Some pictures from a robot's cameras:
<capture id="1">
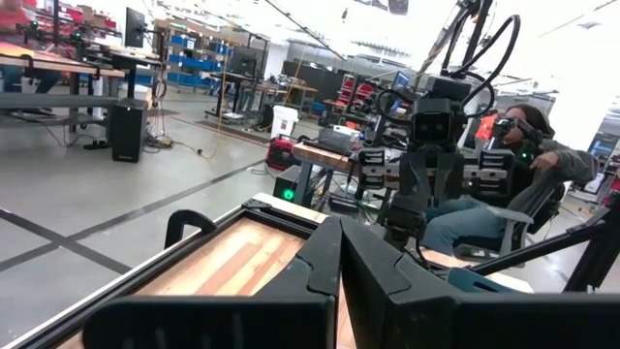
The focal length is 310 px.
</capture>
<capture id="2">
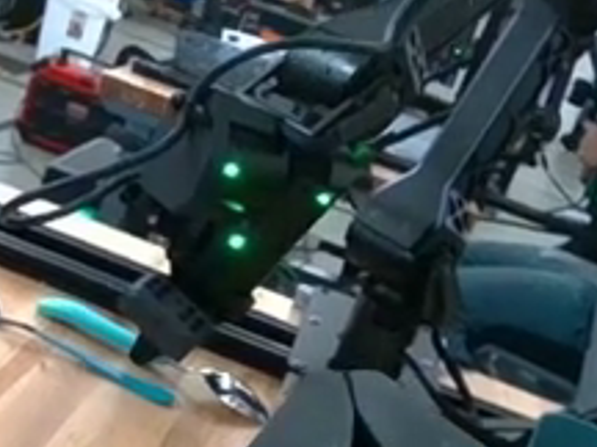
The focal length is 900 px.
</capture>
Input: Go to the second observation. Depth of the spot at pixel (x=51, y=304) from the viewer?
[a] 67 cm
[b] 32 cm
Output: [a] 67 cm
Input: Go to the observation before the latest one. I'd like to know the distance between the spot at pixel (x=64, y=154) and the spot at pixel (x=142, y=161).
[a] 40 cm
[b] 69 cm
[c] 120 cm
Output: [b] 69 cm
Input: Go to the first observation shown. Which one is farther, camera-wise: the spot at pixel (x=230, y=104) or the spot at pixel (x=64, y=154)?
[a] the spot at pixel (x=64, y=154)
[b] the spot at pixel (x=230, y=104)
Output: [b] the spot at pixel (x=230, y=104)
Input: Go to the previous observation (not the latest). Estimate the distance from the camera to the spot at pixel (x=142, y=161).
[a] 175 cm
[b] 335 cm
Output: [b] 335 cm
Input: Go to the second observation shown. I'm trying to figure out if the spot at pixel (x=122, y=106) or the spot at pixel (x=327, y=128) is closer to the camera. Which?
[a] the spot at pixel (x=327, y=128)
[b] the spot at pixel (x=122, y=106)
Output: [a] the spot at pixel (x=327, y=128)
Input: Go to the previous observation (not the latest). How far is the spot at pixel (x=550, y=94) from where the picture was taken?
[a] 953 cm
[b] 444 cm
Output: [b] 444 cm
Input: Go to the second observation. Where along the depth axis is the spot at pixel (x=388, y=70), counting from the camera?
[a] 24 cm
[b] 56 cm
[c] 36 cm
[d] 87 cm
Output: [b] 56 cm
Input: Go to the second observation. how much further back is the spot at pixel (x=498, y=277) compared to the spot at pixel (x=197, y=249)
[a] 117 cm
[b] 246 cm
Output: [a] 117 cm
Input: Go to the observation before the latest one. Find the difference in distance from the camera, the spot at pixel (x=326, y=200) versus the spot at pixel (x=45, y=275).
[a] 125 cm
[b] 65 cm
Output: [a] 125 cm
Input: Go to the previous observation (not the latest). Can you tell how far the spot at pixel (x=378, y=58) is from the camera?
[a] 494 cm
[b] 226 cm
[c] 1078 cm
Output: [a] 494 cm
